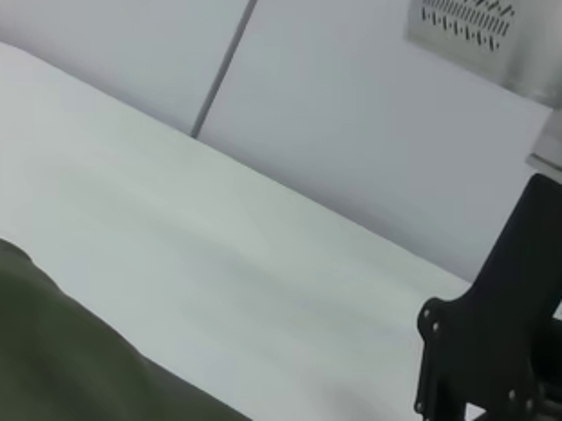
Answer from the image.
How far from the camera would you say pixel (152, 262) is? Approx. 61.2 cm.
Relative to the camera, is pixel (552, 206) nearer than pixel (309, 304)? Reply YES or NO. YES.
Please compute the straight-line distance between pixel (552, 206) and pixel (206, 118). Approx. 43.6 cm.
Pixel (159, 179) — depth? Approx. 72.7 cm.
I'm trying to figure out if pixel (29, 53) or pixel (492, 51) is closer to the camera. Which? Pixel (492, 51).
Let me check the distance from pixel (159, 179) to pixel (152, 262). Approx. 12.5 cm.
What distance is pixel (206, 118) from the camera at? Approx. 82.8 cm.
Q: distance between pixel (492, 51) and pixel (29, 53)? Approx. 50.9 cm.
